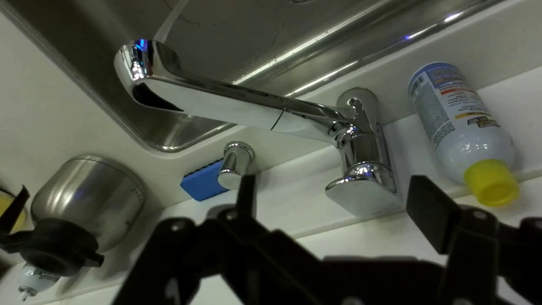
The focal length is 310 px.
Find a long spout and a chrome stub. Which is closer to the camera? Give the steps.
Long spout: at (236, 99), depth ~ 29.2 cm
Chrome stub: at (236, 165), depth ~ 48.2 cm
Depths: 29.2 < 48.2
Answer: long spout
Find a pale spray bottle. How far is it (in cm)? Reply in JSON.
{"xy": [462, 115], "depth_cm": 30.6}
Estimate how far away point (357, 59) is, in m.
0.426
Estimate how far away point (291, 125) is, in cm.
33.5
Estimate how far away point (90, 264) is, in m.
0.501
